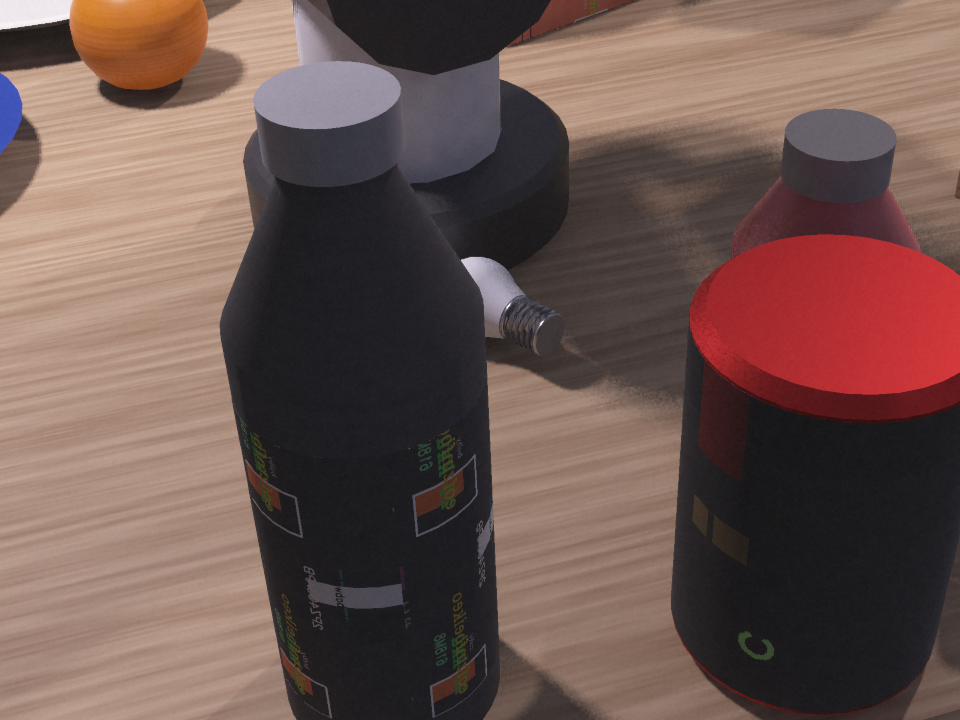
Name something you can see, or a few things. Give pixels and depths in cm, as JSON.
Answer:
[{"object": "can", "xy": [818, 471], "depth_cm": 32.3}, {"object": "bulb", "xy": [514, 309], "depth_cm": 49.6}]

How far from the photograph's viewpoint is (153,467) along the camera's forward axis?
0.469 metres

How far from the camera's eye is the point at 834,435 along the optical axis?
316 mm

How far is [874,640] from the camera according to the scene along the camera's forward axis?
35.8 cm

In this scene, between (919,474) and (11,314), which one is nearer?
(919,474)

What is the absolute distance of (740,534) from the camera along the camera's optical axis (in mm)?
347

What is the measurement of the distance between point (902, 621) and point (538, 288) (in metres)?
0.225

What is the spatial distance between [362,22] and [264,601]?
19.4cm

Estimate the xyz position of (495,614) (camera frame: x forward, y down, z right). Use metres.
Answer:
(0.372, 0.067, 0.004)

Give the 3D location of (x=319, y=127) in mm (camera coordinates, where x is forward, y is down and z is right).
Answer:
(275, -45, -31)

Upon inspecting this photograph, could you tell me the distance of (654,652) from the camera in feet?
1.306

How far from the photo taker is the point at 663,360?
0.504 m

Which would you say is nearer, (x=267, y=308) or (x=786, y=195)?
(x=267, y=308)

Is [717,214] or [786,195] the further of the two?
[717,214]

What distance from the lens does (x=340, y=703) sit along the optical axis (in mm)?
359

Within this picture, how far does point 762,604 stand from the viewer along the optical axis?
355mm

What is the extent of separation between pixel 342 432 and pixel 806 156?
158 mm

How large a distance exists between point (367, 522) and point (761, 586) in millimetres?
104
